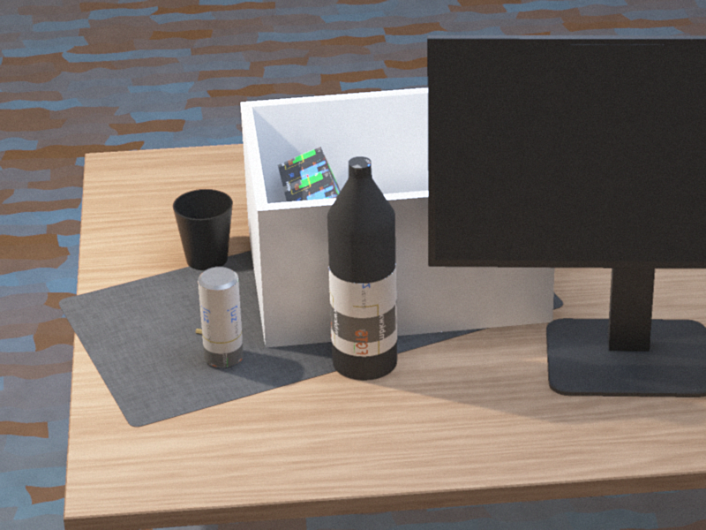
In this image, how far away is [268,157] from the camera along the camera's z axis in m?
2.899

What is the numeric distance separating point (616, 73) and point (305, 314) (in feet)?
1.822

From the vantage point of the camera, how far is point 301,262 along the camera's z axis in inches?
104.82

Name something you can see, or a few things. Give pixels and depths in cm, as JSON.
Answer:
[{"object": "cup", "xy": [204, 227], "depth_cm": 284.2}, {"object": "bottle", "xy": [363, 276], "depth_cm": 257.0}]

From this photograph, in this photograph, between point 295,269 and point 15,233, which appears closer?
point 295,269

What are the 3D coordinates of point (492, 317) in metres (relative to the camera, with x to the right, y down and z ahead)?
(0.193, 0.072, 2.748)

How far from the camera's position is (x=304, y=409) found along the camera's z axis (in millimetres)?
2612

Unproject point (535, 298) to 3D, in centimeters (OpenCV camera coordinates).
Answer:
(25.1, 4.5, 273.9)

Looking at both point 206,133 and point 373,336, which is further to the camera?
point 206,133

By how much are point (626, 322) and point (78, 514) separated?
0.769 m

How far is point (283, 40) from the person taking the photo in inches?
208.55

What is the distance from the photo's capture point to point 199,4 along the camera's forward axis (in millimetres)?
5491

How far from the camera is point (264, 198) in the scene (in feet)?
8.647

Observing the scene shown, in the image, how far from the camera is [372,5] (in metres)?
5.460

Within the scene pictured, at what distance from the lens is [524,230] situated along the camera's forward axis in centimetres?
258.0

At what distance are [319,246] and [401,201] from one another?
12.5 cm

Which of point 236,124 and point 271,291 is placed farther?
point 236,124

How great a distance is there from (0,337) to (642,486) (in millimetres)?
2011
